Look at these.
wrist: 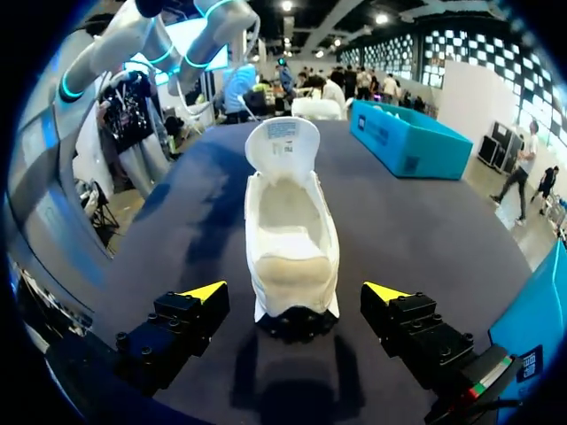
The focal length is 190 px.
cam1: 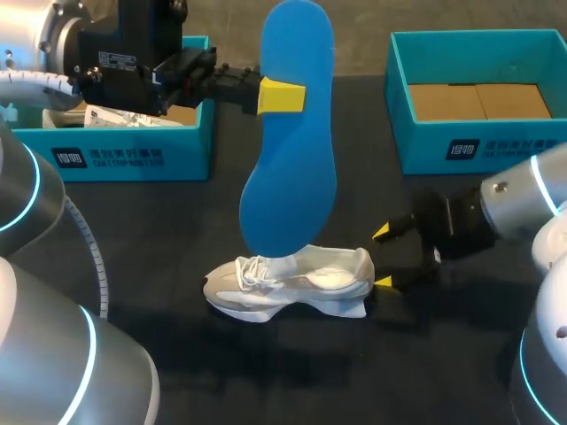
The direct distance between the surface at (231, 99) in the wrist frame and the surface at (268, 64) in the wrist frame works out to 123.0 inches.
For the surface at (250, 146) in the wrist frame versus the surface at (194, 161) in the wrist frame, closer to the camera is the surface at (250, 146) in the wrist frame.
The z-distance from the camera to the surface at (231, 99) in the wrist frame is 99.7 inches.
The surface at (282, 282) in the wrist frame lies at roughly 4.6 inches from the camera.
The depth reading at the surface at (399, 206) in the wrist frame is 13.0 inches.
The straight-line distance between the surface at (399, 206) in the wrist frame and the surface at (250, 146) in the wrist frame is 11.9 inches.
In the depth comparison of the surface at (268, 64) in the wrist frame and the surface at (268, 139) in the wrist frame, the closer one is the surface at (268, 139) in the wrist frame.
